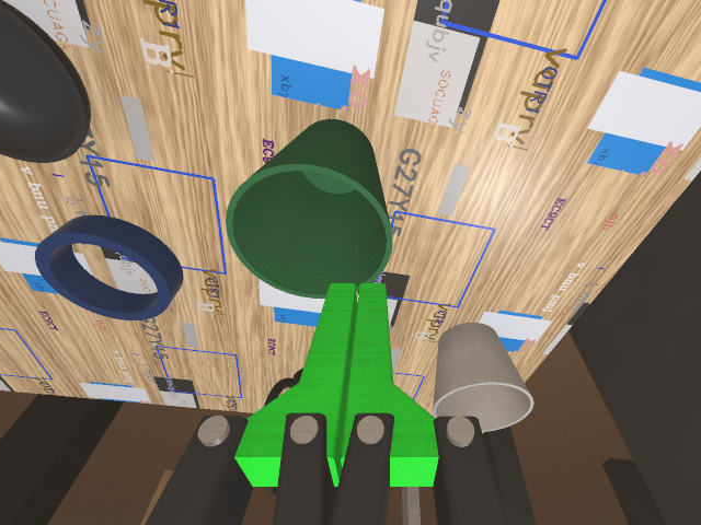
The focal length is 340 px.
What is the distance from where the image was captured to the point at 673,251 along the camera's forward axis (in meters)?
0.470

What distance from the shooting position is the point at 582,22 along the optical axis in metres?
0.174

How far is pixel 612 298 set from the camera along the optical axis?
0.575 m

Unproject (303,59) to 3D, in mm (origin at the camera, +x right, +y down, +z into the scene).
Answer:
(-25, -118, 205)

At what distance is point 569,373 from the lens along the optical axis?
5.023 feet

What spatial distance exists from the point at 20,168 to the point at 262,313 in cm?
20.0

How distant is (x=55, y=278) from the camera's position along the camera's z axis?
1.010 ft

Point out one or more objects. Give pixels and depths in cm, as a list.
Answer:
- bowl (4, 81): 23.1 cm
- cup (313, 213): 23.5 cm

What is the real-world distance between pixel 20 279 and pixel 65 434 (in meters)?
1.566

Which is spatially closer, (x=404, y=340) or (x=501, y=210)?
(x=501, y=210)

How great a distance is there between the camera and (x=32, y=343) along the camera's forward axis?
16.25 inches

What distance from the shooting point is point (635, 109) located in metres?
0.197

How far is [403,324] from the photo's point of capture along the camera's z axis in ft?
1.135

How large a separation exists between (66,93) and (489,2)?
9.89 inches

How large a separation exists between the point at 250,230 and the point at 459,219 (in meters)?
0.157

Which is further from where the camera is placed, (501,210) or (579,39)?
(501,210)

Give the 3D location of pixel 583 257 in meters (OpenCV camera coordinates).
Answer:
(0.201, -0.004, 0.272)
